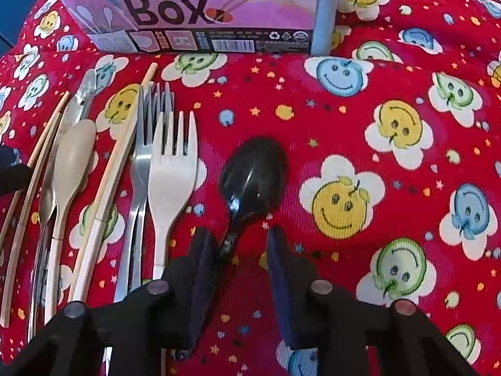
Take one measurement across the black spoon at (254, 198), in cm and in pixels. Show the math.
Physical size ≈ 2.5 cm
Endpoints: (223, 198), (280, 199)
Size in the image = √((280 - 223)² + (199 - 198)²) = 57 px
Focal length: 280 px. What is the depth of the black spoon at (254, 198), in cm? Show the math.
Distance from the camera = focal length × physical size / size in the image = 280 × 2.5 / 57 = 12.3 cm
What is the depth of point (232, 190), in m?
0.12
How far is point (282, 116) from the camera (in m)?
0.14
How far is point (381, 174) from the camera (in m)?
0.12
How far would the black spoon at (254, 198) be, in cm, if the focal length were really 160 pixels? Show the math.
Distance from the camera = focal length × physical size / size in the image = 160 × 2.5 / 57 = 7.0 cm
